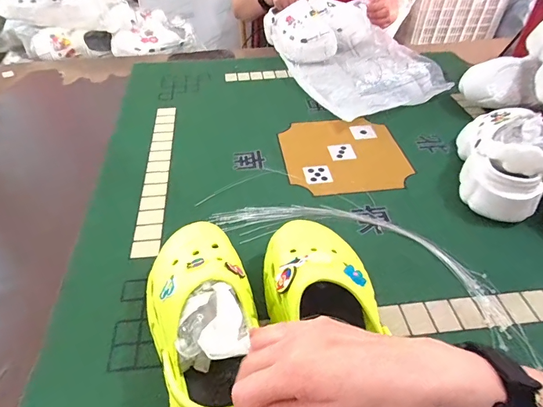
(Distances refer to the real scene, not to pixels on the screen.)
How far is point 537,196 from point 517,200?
0.026m

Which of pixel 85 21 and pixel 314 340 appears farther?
pixel 85 21

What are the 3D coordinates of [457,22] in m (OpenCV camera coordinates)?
(1.130, -1.104, 2.270)

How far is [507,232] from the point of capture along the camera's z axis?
1.814 feet

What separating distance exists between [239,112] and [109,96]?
30.1 centimetres

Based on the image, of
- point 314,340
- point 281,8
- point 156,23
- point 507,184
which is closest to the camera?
point 314,340

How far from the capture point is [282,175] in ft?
2.105

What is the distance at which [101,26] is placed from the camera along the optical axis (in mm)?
1043

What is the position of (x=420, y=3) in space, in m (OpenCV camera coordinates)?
(0.891, -1.193, 2.218)

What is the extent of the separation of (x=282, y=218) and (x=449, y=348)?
32.5 centimetres

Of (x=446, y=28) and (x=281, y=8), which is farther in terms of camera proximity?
(x=446, y=28)

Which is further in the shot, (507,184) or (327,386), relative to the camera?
(507,184)

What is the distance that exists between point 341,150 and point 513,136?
26.3 cm

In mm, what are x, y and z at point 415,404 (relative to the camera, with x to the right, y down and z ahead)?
(86, 120, 231)

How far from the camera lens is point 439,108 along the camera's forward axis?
78.7 cm

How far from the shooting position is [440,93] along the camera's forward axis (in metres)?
0.793

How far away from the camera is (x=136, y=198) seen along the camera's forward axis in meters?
0.594

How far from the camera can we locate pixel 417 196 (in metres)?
0.607

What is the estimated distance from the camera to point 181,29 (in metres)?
1.130

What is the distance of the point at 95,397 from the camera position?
486mm

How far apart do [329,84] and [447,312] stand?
528mm

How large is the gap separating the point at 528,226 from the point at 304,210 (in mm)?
324

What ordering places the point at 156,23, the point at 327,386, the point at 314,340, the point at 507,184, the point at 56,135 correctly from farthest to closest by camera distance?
the point at 156,23 > the point at 56,135 > the point at 507,184 > the point at 314,340 > the point at 327,386
